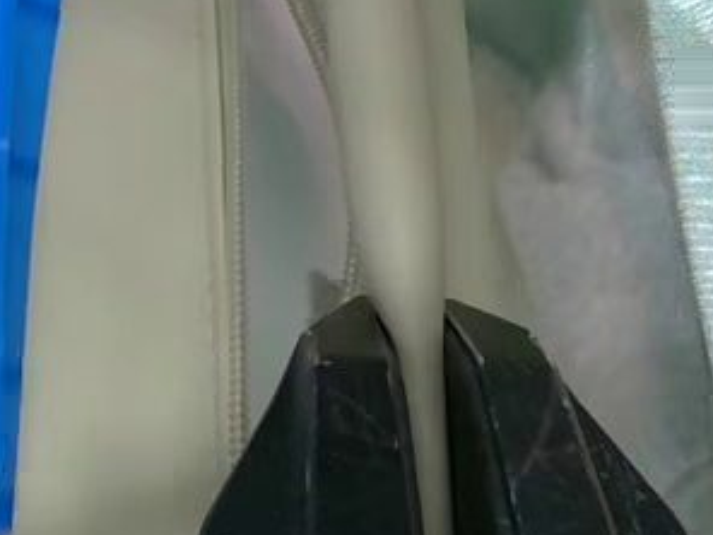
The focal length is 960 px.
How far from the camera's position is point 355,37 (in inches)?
3.96

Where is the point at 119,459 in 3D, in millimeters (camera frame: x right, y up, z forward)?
(-28, -23, 112)

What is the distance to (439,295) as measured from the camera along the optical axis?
90mm

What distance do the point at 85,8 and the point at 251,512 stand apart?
0.343 feet

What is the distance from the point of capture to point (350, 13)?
0.102 m

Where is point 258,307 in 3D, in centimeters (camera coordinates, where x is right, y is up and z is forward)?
(-1.2, -0.5, 11.4)

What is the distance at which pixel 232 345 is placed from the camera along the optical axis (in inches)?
4.32

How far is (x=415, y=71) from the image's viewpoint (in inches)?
3.91

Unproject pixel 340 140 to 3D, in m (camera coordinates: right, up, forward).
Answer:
(-0.002, 0.013, 0.099)

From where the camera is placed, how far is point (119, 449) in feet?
0.370

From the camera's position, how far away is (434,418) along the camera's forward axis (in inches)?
3.24

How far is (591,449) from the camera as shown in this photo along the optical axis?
0.234ft

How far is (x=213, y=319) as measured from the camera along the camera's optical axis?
0.369 ft

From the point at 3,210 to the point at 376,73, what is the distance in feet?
1.307
